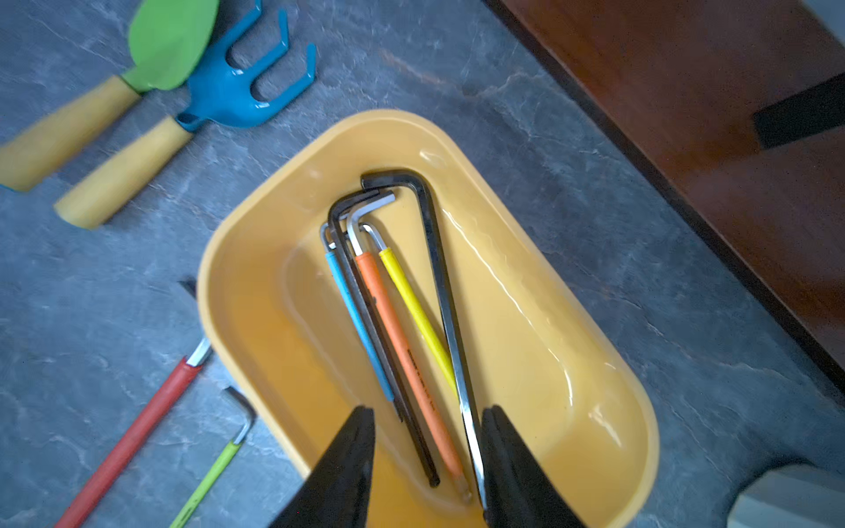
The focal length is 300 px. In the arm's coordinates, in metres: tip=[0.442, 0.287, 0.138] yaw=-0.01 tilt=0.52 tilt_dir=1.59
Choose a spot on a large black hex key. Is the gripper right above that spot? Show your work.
Large black hex key: at (442, 291)
Spot straight below the gripper: (427, 345)
Gap right in the image ≈ 0.010 m
Gap up in the image ≈ 0.036 m
Image right, in the arm's axes = (cos(yaw), sin(yaw)) = (cos(-0.01), sin(-0.01)) = (1.000, -0.010)
Image up, in the arm's axes = (-sin(yaw), cos(yaw)) = (0.010, 1.000)
Move = gap right * image right + gap up * image up = 0.010 * (1.000, -0.010) + 0.036 * (0.010, 1.000) = (0.010, 0.036) m
New position = tip + move = (0.442, 0.287) + (0.010, 0.036) = (0.452, 0.323) m
Distance to move = sqrt(0.010^2 + 0.036^2) = 0.037 m
Lined up (within 0.02 m)? 0.037 >= 0.02, so no
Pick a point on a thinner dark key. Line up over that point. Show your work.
Thinner dark key: at (424, 455)
Spot straight below the gripper: (427, 345)
Gap right in the image ≈ -0.001 m
Gap up in the image ≈ -0.070 m
Image right, in the arm's axes = (cos(yaw), sin(yaw)) = (cos(-0.01), sin(-0.01)) = (1.000, -0.010)
Image up, in the arm's axes = (-sin(yaw), cos(yaw)) = (0.010, 1.000)
Move = gap right * image right + gap up * image up = -0.001 * (1.000, -0.010) + (-0.070) * (0.010, 1.000) = (-0.002, -0.070) m
New position = tip + move = (0.442, 0.287) + (-0.002, -0.070) = (0.440, 0.217) m
Distance to move = sqrt((-0.002)^2 + (-0.070)^2) = 0.070 m
Lined up before moving (within 0.02 m)? 0.070 >= 0.02, so no
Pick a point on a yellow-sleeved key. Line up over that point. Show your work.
Yellow-sleeved key: at (414, 310)
Spot straight below the gripper: (427, 345)
Gap right in the image ≈ -0.009 m
Gap up in the image ≈ 0.023 m
Image right, in the arm's axes = (cos(yaw), sin(yaw)) = (cos(-0.01), sin(-0.01)) = (1.000, -0.010)
Image up, in the arm's axes = (-sin(yaw), cos(yaw)) = (0.010, 1.000)
Move = gap right * image right + gap up * image up = -0.009 * (1.000, -0.010) + 0.023 * (0.010, 1.000) = (-0.009, 0.023) m
New position = tip + move = (0.442, 0.287) + (-0.009, 0.023) = (0.433, 0.310) m
Distance to move = sqrt((-0.009)^2 + 0.023^2) = 0.025 m
Lined up before moving (within 0.02 m)? 0.025 >= 0.02, so no
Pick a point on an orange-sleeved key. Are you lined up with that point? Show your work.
Orange-sleeved key: at (389, 316)
Spot straight below the gripper: (427, 345)
Gap right in the image ≈ -0.027 m
Gap up in the image ≈ 0.020 m
Image right, in the arm's axes = (cos(yaw), sin(yaw)) = (cos(-0.01), sin(-0.01)) = (1.000, -0.010)
Image up, in the arm's axes = (-sin(yaw), cos(yaw)) = (0.010, 1.000)
Move = gap right * image right + gap up * image up = -0.027 * (1.000, -0.010) + 0.020 * (0.010, 1.000) = (-0.027, 0.020) m
New position = tip + move = (0.442, 0.287) + (-0.027, 0.020) = (0.415, 0.307) m
Distance to move = sqrt((-0.027)^2 + 0.020^2) = 0.034 m
Lined up (within 0.02 m)? 0.034 >= 0.02, so no
